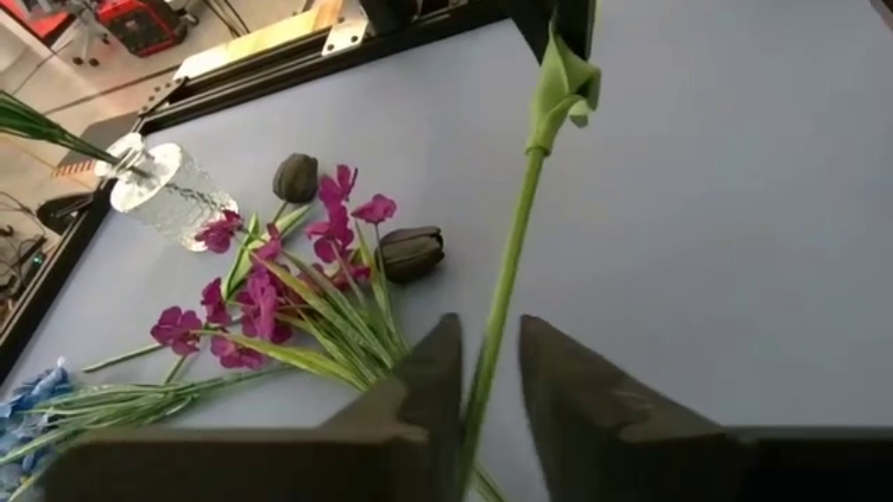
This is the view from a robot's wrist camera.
Question: the dark bud seen at x=410, y=248, width
Answer: 40 mm.

Question: Tell me how far into the scene the dark bud seen at x=410, y=248 sits, measured from the camera.
Answer: 286 mm.

